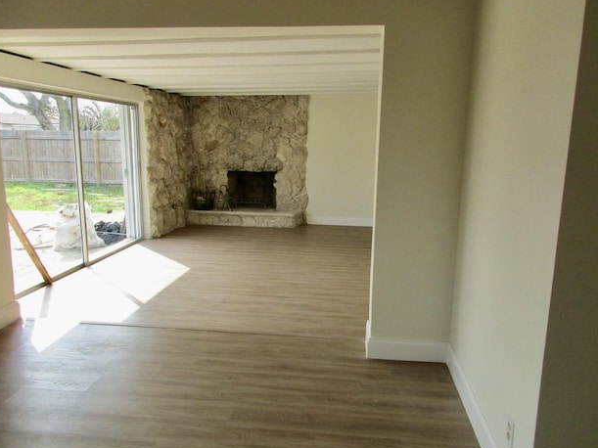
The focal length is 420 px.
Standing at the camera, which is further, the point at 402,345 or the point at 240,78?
the point at 240,78

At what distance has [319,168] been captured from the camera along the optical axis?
7875mm

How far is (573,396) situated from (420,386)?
46.8 inches

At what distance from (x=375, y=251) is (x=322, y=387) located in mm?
916

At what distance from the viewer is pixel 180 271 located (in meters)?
4.96

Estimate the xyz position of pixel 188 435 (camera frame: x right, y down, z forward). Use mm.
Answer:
(-556, 1066, 2116)

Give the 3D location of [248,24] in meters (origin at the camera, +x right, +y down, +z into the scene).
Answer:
(-0.31, -1.22, 2.59)

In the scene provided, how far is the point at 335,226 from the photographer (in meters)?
7.84

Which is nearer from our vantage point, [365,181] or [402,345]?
[402,345]

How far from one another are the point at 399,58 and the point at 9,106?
3611mm

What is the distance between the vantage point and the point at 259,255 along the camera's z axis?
5691 mm

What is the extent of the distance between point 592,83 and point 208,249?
5.23 metres

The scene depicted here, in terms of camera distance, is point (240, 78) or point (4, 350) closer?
point (4, 350)

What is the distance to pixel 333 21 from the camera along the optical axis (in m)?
2.54

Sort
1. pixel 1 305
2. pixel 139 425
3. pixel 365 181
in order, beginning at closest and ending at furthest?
1. pixel 139 425
2. pixel 1 305
3. pixel 365 181

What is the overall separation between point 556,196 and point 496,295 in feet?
2.34

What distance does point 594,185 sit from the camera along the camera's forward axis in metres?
1.36

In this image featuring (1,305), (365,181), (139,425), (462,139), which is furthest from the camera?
(365,181)

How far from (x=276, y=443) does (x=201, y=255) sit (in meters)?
3.85

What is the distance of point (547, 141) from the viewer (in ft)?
4.87

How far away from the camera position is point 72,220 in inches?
198

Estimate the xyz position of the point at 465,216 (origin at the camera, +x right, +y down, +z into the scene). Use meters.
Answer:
(1.01, -0.04, 2.54)

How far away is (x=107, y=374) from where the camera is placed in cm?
268
